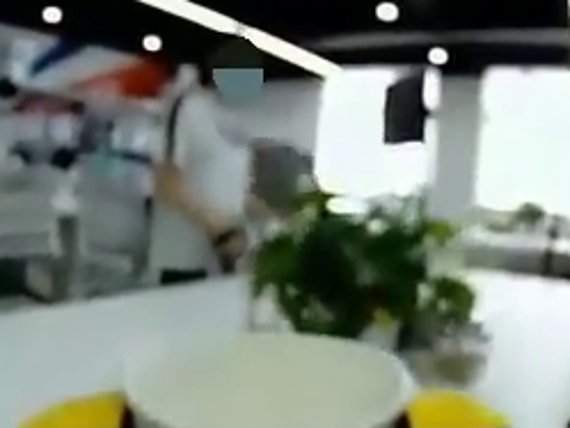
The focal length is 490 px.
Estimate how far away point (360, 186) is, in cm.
615.3
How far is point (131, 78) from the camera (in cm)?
594.3
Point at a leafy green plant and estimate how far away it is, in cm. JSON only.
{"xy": [342, 275], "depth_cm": 71.1}
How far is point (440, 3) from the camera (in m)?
4.21
